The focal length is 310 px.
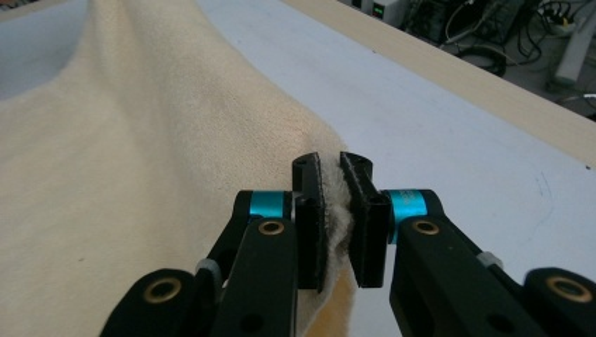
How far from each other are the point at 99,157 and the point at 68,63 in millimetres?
166

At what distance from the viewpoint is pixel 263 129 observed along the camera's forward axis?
0.157 meters

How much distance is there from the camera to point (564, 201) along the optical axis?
19.7cm

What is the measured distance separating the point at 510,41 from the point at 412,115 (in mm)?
1583

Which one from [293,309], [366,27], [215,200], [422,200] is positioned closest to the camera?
[293,309]

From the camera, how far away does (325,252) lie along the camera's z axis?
0.086 meters

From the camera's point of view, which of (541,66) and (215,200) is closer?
(215,200)

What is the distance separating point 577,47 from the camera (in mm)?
1245

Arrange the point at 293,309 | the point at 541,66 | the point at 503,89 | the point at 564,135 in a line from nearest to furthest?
1. the point at 293,309
2. the point at 564,135
3. the point at 503,89
4. the point at 541,66

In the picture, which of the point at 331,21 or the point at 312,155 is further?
the point at 331,21

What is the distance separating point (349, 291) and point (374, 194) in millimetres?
110

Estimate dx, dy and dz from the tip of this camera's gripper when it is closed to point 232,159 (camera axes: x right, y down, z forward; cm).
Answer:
(-4.3, -1.1, 5.0)

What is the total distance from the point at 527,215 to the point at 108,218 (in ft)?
0.913

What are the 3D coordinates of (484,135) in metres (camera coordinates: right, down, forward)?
(0.145, -0.025, 0.236)

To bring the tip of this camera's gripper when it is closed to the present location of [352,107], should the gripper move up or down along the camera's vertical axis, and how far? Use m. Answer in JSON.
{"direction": "up", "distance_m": 0.059}

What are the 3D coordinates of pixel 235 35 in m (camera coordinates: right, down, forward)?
(-0.072, -0.153, 0.352)

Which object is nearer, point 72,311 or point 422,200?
point 422,200

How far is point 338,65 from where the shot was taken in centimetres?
30.4

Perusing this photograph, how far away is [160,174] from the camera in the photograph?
0.226m

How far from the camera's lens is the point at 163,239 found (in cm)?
19.8

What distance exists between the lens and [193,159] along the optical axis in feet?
0.565

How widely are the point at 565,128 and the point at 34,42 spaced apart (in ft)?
1.849

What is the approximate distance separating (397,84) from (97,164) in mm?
263

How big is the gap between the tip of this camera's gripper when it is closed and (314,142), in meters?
0.039

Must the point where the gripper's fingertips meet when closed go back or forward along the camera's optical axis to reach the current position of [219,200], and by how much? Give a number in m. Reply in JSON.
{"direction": "forward", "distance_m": 0.051}

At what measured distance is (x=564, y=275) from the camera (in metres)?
0.055

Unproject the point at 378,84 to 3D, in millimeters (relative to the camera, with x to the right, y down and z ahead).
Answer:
(75, -76, 280)
